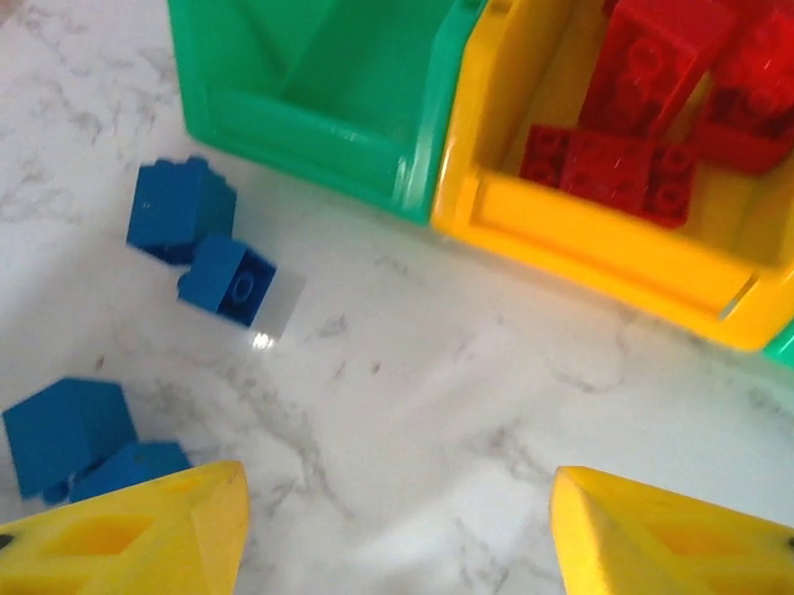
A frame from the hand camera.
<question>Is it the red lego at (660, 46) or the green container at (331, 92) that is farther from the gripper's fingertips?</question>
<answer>green container</answer>
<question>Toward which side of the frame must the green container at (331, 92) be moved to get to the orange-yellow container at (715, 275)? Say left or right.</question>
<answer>right</answer>
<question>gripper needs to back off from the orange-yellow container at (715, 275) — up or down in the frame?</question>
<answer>down</answer>
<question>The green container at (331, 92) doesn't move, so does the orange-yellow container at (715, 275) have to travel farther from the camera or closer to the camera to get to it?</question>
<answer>farther</answer>
